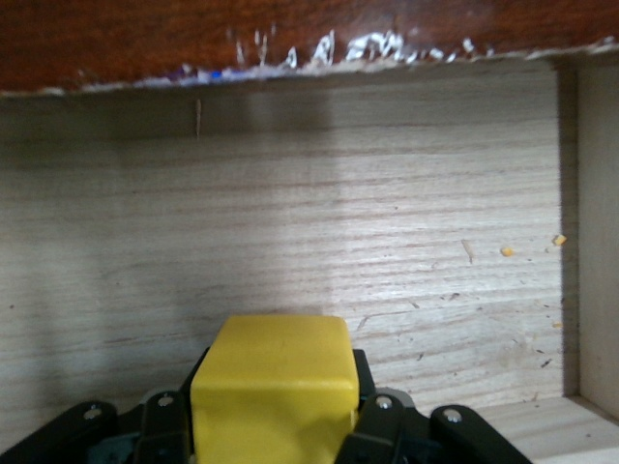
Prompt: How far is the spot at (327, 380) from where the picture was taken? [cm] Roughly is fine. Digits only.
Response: 11

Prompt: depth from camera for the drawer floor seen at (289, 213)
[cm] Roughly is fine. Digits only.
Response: 17

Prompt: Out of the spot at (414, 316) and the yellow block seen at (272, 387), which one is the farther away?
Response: spot at (414, 316)

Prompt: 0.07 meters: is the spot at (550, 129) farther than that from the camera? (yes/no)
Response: yes

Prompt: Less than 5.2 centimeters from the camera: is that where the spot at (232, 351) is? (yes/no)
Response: no

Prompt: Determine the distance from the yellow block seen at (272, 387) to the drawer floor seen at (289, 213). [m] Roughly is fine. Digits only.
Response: 0.08

